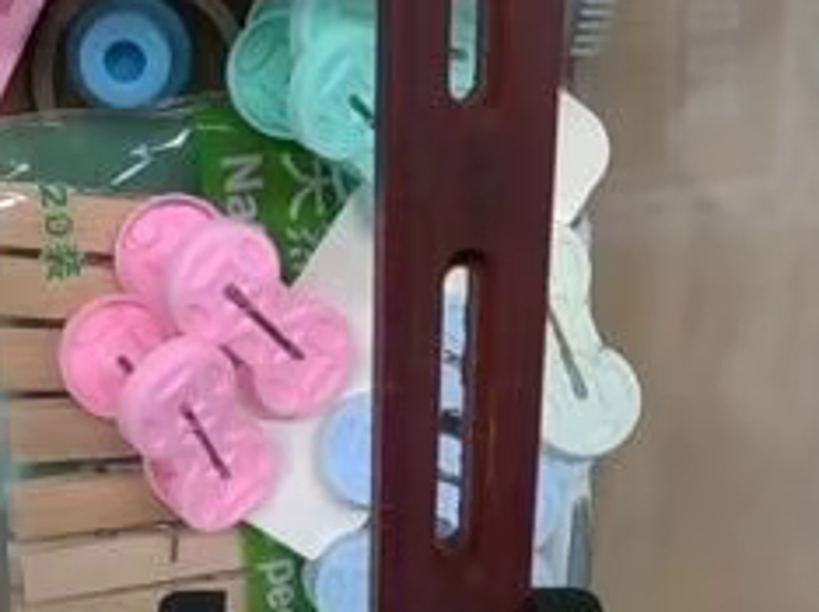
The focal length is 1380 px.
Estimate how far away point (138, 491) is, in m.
0.29
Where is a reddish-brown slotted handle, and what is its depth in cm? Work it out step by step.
Location: (467, 166)
Edge pixels: (379, 294), (543, 296)
Apparent size = sqrt((543 - 379)**2 + (296 - 294)**2) = 164 px
Real size ~ 1.9 cm
Distance from the camera = focal length * real size / apparent size = 1380 * 1.9 / 164 = 16.0 cm
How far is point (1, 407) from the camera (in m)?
0.28
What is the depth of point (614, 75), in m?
0.32
